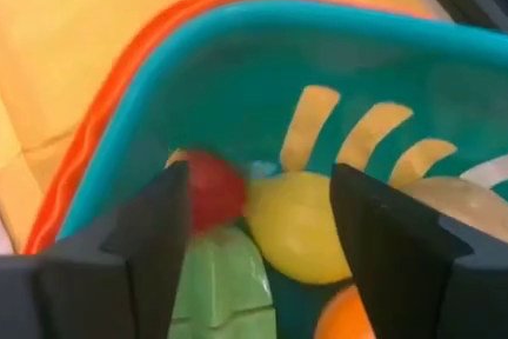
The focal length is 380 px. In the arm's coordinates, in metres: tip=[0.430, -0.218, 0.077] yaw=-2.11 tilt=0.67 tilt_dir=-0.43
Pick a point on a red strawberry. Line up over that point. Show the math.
Red strawberry: pixel (215, 179)
Going straight down, the gripper lands at: (257, 208)
Gap right in the picture ≈ -0.017 m
Gap up in the picture ≈ 0.011 m
Picture right, in the arm's axes = (cos(yaw), sin(yaw)) = (cos(-2.11), sin(-2.11)) = (-0.513, -0.858)
Picture up, in the arm's axes = (-sin(yaw), cos(yaw)) = (0.858, -0.513)
Move = gap right * picture right + gap up * picture up = -0.017 * (-0.513, -0.858) + 0.011 * (0.858, -0.513) = (0.018, 0.009) m
New position = tip + move = (0.430, -0.218) + (0.018, 0.009) = (0.448, -0.209) m
Length of the move = sqrt(0.018^2 + 0.009^2) = 0.02012 m
Lined up before the move (within 0.02 m)? 0.02012 >= 0.02, so no
